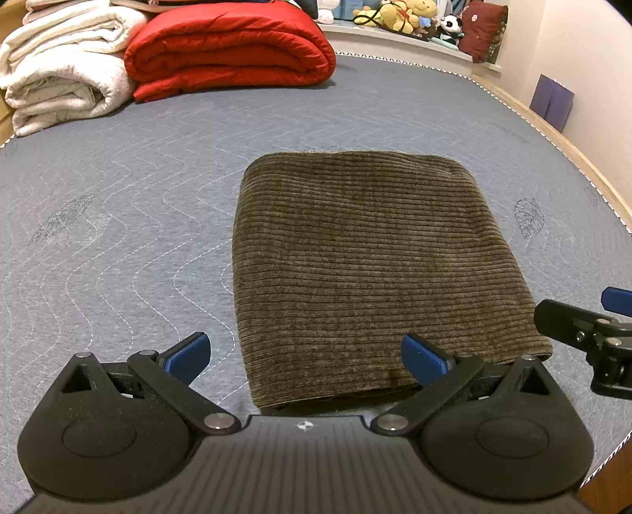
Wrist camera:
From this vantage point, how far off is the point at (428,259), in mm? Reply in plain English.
The z-distance from the camera to the point at (428,259) is 255 mm.
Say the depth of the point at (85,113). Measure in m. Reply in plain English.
Seen from the camera, the point at (85,113) lies at a depth of 0.609 m.
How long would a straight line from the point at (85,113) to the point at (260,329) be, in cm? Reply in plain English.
The point at (85,113) and the point at (260,329) are 89.9 cm apart.
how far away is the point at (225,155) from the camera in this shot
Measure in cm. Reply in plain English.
From the lens, the point at (225,155) is about 46.4 cm away.
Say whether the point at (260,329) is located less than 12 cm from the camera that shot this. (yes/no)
No.
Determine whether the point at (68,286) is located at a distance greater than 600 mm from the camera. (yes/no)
No.
